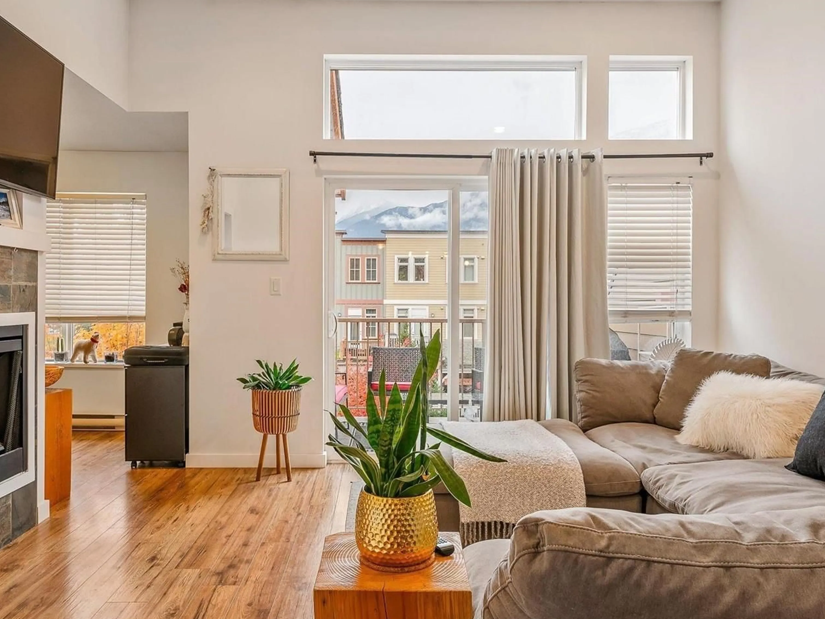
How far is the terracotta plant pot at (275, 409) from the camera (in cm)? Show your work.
Opposite edges: (251, 411), (300, 411)
Physical span ≈ 29.5 cm
Apparent span = 300 − 251 = 49 px
Focal length ≈ 590 px
Distance from the camera = focal length × physical span ÷ apparent span = 590 × 29.5 ÷ 49 = 355.2 cm
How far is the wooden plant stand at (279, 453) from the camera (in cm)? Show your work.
Opposite edges: (287, 435), (287, 481)
Physical span ≈ 28.3 cm
Apparent span = 481 − 435 = 46 px
Distance from the camera = focal length × physical span ÷ apparent span = 590 × 28.3 ÷ 46 = 363.0 cm
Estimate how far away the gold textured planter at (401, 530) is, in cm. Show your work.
Opposite edges: (354, 531), (438, 531)
Physical span ≈ 15.8 cm
Apparent span = 438 − 354 = 84 px
Distance from the camera = focal length × physical span ÷ apparent span = 590 × 15.8 ÷ 84 = 111.0 cm
